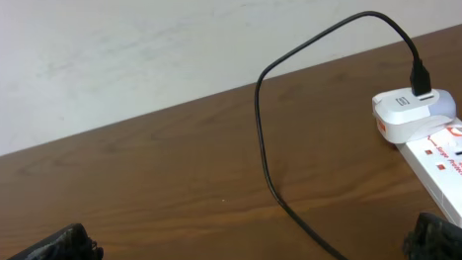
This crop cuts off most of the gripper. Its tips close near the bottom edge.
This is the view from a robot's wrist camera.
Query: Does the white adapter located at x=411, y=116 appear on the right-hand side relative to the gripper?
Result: yes
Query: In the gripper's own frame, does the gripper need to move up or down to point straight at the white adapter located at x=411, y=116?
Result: down
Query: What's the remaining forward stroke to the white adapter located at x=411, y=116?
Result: 20.9 centimeters
